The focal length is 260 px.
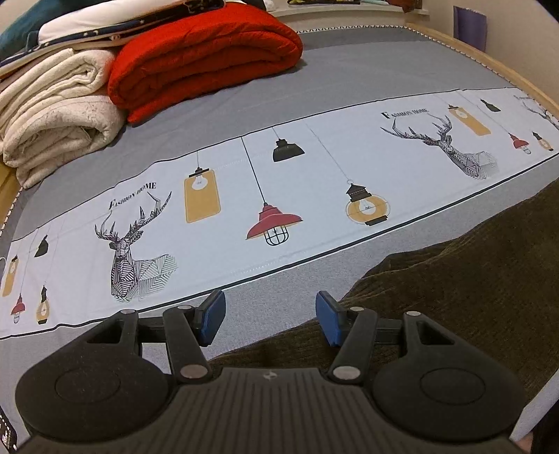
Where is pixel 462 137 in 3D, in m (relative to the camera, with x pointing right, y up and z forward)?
(0.395, 0.199, 0.404)

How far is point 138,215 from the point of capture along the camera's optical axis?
430 mm

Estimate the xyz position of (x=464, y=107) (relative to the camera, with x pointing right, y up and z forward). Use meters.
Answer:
(0.491, 0.320, 0.465)

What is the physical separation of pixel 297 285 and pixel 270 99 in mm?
498

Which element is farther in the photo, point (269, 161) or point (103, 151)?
point (103, 151)

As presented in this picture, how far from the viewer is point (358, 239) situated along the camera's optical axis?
326mm

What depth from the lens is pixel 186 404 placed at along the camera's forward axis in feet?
0.155

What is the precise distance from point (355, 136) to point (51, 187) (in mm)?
904

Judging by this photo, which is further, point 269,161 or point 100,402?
point 269,161

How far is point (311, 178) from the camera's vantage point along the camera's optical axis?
40.5 centimetres

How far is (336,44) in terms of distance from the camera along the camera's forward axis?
2.717 ft

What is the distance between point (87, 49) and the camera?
48.6 cm

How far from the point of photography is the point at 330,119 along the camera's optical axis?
0.497 metres

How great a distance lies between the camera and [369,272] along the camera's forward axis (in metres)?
0.285

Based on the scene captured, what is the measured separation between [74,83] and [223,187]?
64.5 cm

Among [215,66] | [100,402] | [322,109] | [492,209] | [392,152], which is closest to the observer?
[100,402]

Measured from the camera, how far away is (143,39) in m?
0.522

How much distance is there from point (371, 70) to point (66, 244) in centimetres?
92.9

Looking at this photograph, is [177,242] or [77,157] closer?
[177,242]

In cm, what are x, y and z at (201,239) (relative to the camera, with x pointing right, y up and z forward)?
(-10.3, -0.9, 37.3)

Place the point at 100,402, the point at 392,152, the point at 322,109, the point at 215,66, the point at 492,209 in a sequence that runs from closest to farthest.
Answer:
the point at 100,402, the point at 492,209, the point at 392,152, the point at 322,109, the point at 215,66

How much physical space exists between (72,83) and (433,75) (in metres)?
1.108

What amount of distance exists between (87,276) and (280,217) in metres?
0.350
